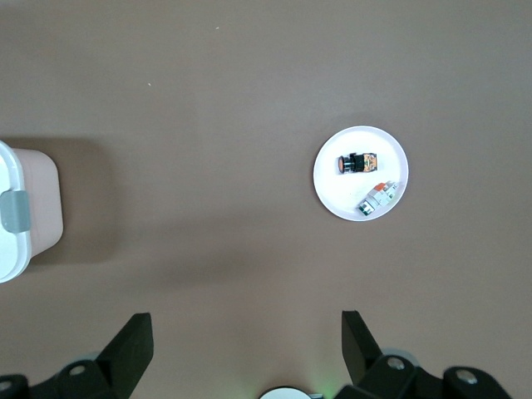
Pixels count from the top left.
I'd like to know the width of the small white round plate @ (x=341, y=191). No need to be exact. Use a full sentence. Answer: The small white round plate @ (x=341, y=191) is roughly 19 cm across.
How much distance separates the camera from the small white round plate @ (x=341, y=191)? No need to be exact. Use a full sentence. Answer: The estimated depth of the small white round plate @ (x=341, y=191) from the camera is 64 cm.
